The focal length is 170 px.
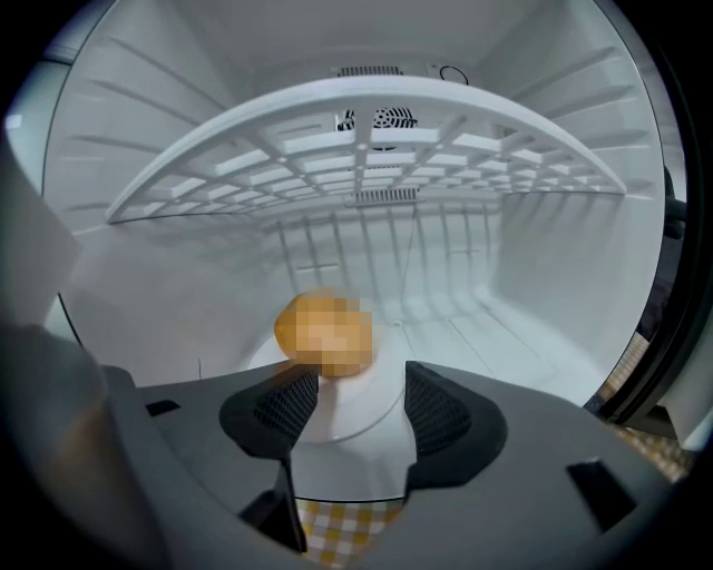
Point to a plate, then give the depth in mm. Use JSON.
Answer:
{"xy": [374, 408], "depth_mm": 112}

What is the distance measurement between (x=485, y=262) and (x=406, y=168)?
0.214 meters

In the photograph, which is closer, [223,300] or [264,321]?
[223,300]

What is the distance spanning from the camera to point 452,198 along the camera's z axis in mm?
202

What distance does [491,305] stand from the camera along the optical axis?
8.60 inches

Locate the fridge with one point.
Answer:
(535, 291)

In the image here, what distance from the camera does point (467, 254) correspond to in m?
0.227

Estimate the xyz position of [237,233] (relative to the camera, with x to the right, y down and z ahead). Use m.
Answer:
(-0.137, -0.054, 0.164)

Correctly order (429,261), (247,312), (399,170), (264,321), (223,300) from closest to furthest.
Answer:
1. (399,170)
2. (223,300)
3. (247,312)
4. (264,321)
5. (429,261)

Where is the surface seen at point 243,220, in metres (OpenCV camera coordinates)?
(-0.139, -0.072, 0.174)

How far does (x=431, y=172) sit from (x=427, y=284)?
0.536 ft

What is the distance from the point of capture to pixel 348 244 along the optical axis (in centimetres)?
22.0

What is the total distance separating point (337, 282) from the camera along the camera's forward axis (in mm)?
235

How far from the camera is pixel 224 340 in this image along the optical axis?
127 mm

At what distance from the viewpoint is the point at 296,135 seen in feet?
0.533

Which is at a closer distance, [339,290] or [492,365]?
[492,365]

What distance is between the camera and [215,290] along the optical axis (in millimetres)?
127

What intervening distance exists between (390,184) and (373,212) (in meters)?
0.065

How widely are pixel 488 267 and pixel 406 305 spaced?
0.151 m
